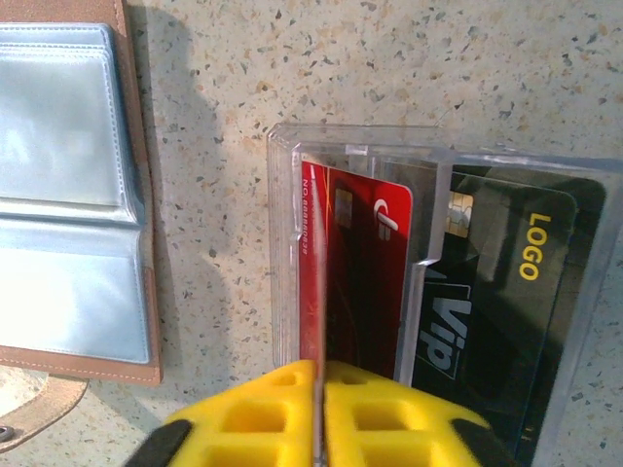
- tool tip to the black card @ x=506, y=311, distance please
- 4.8 centimetres.
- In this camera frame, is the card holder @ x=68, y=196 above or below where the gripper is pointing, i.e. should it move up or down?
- Up.
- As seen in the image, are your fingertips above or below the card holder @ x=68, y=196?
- Below.
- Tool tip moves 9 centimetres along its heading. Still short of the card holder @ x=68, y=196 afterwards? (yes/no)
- No.
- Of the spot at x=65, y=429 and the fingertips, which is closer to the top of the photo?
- The fingertips.
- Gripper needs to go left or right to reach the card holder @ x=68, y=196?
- Left.
